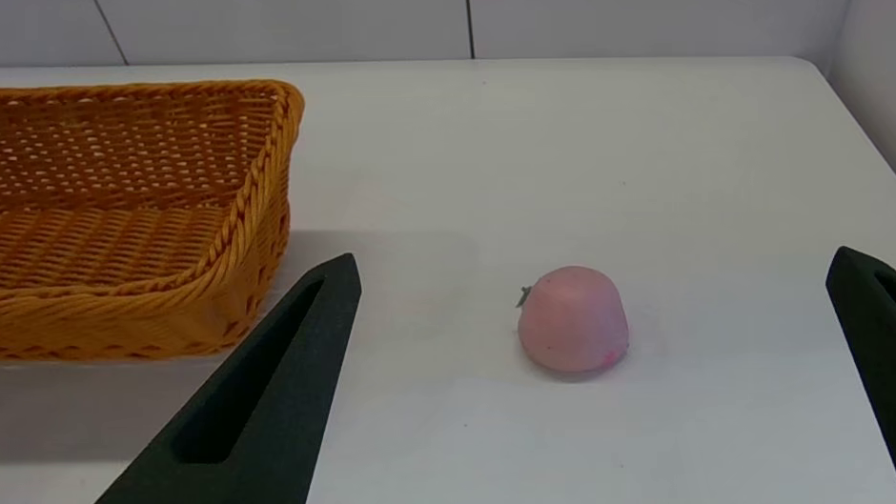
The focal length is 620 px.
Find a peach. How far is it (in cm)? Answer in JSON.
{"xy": [574, 320], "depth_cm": 29.9}
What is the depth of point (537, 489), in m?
0.277
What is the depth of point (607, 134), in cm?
52.5
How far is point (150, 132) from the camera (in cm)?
39.5
